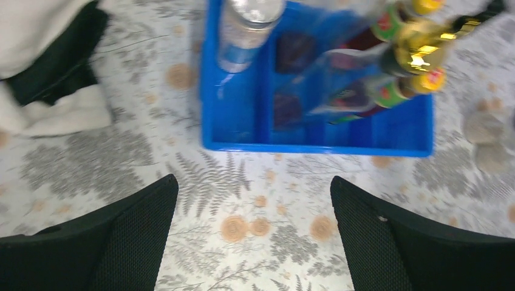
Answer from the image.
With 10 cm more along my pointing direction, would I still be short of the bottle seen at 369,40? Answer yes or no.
yes

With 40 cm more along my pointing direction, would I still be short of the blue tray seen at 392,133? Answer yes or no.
no

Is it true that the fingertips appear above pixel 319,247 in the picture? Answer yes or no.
yes

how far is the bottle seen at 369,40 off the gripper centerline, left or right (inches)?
5.6 in right

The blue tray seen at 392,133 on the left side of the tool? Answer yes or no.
no

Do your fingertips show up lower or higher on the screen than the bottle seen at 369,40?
lower

